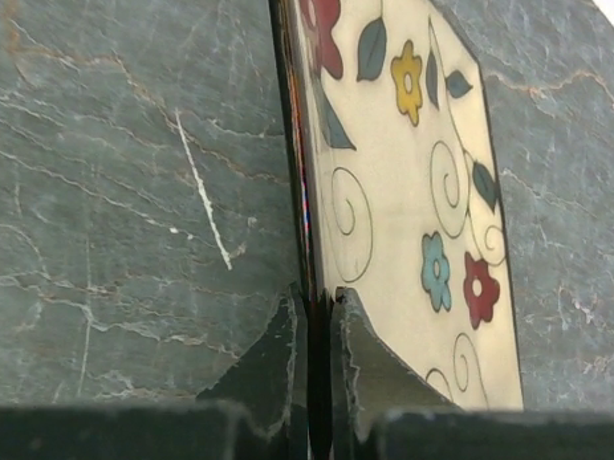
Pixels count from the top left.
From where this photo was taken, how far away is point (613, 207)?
The camera is 39.0 centimeters from point (613, 207).

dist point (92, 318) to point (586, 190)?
Roughly 31.9 centimeters in a straight line.

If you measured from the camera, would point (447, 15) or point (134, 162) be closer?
Looks like point (134, 162).

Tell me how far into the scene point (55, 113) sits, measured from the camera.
It's about 21.5 centimeters away.

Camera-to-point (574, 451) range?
That's 3.2 centimeters.

